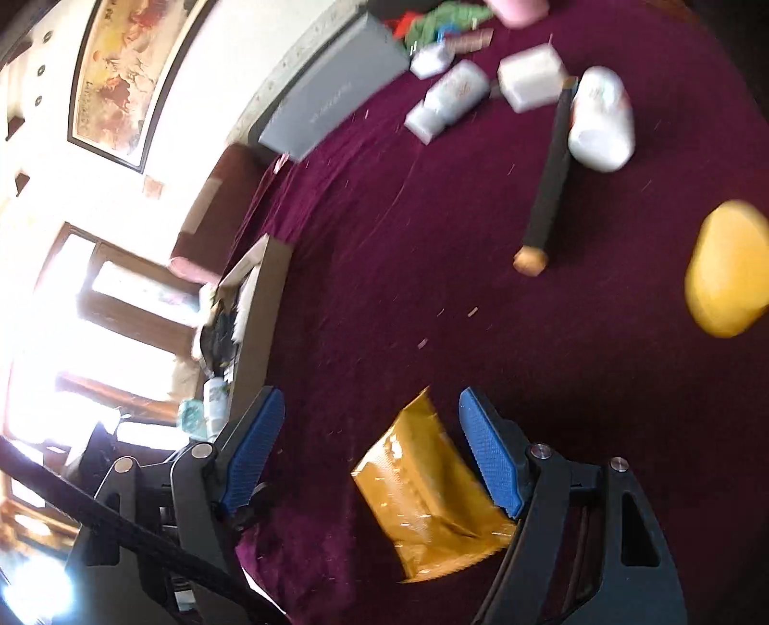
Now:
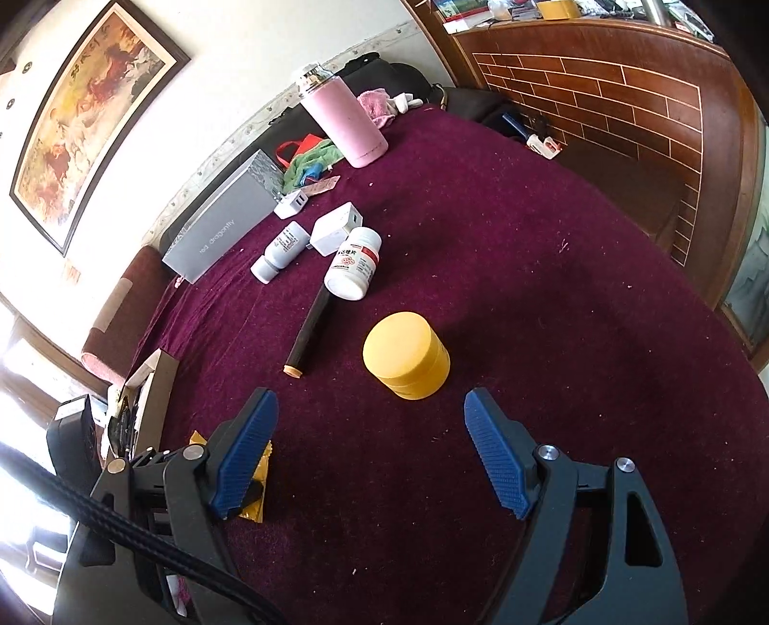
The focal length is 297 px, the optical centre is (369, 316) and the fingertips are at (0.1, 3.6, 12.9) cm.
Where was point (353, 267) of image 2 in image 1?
[617, 116]
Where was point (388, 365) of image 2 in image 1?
[745, 289]
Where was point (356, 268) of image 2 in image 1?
[622, 118]
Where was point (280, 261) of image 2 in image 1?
[450, 111]
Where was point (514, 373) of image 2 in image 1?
out of view
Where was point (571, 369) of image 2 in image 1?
out of view
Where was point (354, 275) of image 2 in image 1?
[622, 127]
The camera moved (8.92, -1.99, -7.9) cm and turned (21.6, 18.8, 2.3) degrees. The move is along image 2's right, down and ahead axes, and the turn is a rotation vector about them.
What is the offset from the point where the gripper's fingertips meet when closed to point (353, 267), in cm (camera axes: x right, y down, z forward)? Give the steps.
Match in image 1: (617, 116)
Lens distortion: too large to triangulate
Estimated depth ≈ 21.4 cm
Right of the camera = (x - centre x) * depth / focal length = (353 - 369) * 21.4 / 297 = -1.2 cm
Down from the camera = (y - centre y) * depth / focal length = (267 - 316) * 21.4 / 297 = -3.5 cm
From the fingertips = (right, down, depth) - fingertips = (-1.2, -3.5, 21.4) - (0.1, 3.6, 12.9) = (-1.3, -7.1, 8.5) cm
Would the fingertips close on that exact spot? no
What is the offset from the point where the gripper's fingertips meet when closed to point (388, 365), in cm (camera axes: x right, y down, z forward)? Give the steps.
Match in image 1: (745, 289)
Lens distortion: too large to triangulate
Estimated depth ≈ 14.4 cm
Right of the camera = (x - centre x) * depth / focal length = (388 - 369) * 14.4 / 297 = 0.9 cm
Down from the camera = (y - centre y) * depth / focal length = (365 - 316) * 14.4 / 297 = 2.4 cm
From the fingertips = (right, down, depth) - fingertips = (0.9, 2.4, 14.4) - (0.1, 3.6, 12.9) = (0.8, -1.2, 1.5) cm
Would the fingertips close on that exact spot? no
